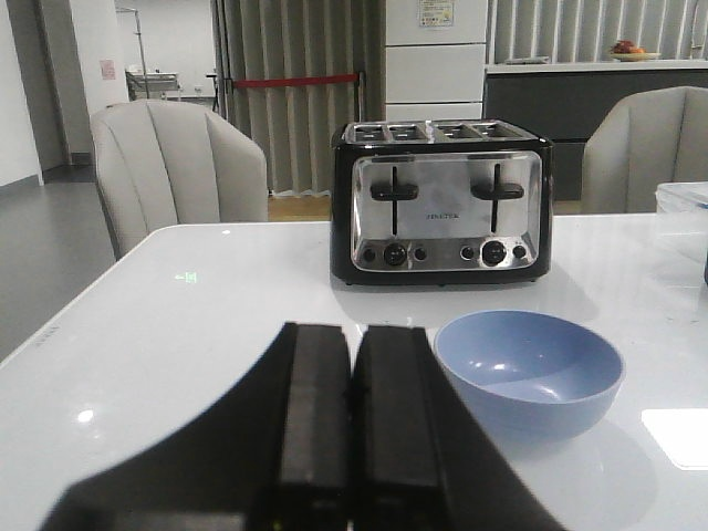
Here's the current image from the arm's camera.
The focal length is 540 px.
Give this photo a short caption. Kitchen items on a white table
Quick check: the toaster at pixel (441,199) wider than 11cm? yes
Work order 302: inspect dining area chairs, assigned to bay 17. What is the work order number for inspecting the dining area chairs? The work order number is 302.
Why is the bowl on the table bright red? The bowl on the table isn't red; it's a pale blue-grey.
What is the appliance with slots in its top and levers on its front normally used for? It's normally used for toasting slices of bread.
